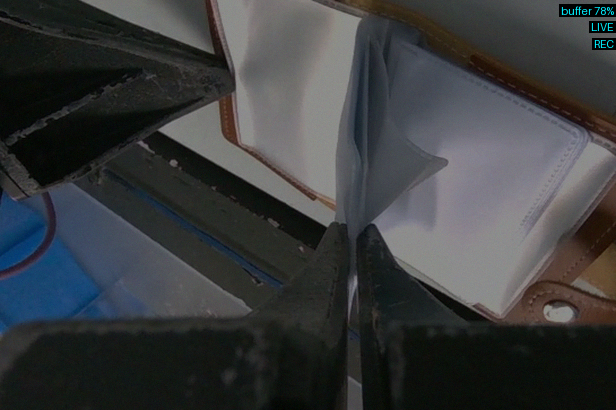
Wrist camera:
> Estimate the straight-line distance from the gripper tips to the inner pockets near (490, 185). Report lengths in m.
0.043 metres
